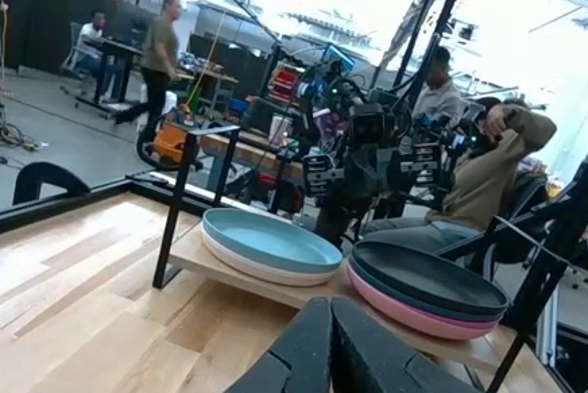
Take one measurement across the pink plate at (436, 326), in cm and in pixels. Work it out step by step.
Actual size: about 15.1 cm
Edges: (354, 287), (482, 336)
Apparent size = sqrt((482 - 354)^2 + (336 - 287)^2) = 137 px
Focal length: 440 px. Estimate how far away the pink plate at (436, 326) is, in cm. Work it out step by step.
Depth = focal length * actual size / apparent size = 440 * 15.1 / 137 = 48.5 cm
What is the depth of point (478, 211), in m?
1.973
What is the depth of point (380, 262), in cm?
55.4
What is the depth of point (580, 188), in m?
0.687
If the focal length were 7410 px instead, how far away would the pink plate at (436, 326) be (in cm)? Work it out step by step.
Depth = focal length * actual size / apparent size = 7410 * 15.1 / 137 = 816.7 cm
